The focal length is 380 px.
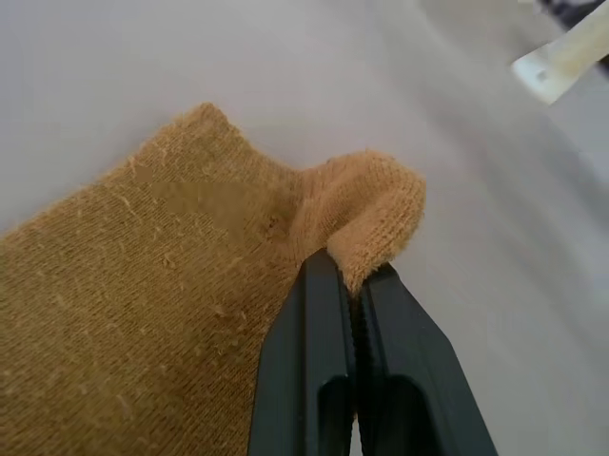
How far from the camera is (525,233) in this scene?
0.646 feet

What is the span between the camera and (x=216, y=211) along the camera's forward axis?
0.337 feet

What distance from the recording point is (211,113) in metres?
0.116

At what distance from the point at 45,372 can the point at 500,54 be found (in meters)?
0.371

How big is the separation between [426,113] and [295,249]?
0.441ft

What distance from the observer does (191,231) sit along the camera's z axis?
96 mm

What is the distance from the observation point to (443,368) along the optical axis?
6.1 centimetres

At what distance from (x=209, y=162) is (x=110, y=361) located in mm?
58

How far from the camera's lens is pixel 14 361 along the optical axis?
0.220 ft

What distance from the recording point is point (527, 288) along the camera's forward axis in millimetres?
173

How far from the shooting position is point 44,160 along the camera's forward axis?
9.0 cm

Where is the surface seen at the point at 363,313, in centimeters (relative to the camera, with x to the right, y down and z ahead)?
(1.1, 1.6, 7.0)

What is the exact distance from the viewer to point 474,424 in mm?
54

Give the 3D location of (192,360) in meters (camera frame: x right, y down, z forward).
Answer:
(-0.024, 0.028, 0.081)

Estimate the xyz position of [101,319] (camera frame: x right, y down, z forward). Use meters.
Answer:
(-0.042, 0.019, 0.077)

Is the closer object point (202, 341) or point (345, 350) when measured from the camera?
point (345, 350)

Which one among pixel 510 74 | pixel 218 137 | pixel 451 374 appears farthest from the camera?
pixel 510 74

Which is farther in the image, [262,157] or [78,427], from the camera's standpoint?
[262,157]

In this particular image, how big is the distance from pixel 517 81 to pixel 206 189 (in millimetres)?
308

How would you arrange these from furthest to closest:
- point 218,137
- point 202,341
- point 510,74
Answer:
1. point 510,74
2. point 218,137
3. point 202,341

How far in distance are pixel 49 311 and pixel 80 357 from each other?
0.038ft

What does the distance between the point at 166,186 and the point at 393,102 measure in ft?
0.441

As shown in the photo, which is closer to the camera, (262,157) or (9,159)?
(9,159)
